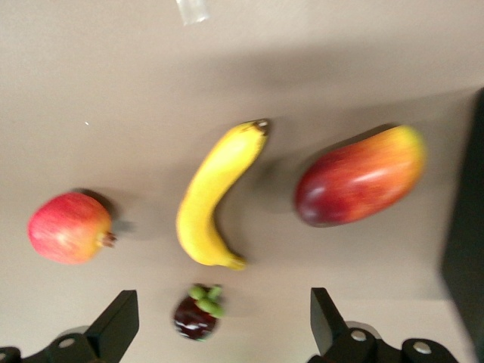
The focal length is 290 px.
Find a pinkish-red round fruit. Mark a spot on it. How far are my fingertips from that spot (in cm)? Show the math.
Where the fingertips would meet: pixel (225, 295), depth ≈ 16.4 cm
Pinkish-red round fruit: pixel (69, 228), depth ≈ 30.0 cm
Forward = object depth − fingertip depth = 30.0 − 16.4 = 13.6 cm
Right of the fingertips ≈ -17.1 cm
Down from the fingertips ≈ -1.8 cm
Total distance = √(forward² + right² + down²) = √(13.6² + (-17.1)² + (-1.8)²) = 21.9 cm
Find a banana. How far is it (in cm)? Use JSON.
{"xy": [213, 195], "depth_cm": 28.4}
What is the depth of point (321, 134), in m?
0.28
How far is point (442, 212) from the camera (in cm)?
30.1
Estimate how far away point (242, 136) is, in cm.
25.8
